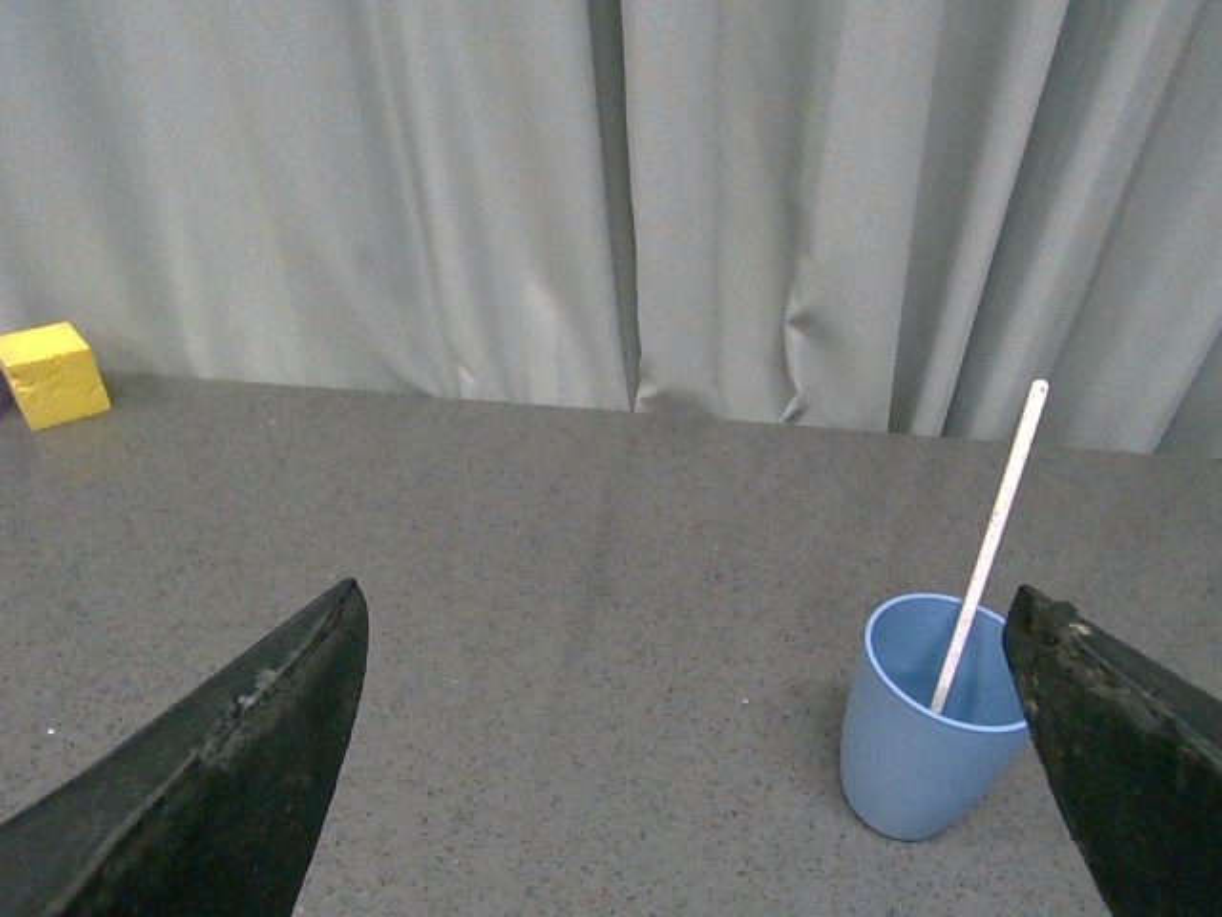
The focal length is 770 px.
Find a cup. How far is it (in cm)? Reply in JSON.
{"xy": [921, 734], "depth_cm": 31.1}
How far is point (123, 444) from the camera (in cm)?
61.8
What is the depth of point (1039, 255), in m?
0.610
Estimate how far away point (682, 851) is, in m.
0.360
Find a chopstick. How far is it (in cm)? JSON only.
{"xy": [993, 541], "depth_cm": 31.1}
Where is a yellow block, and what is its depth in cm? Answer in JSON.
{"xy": [52, 373], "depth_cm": 61.3}
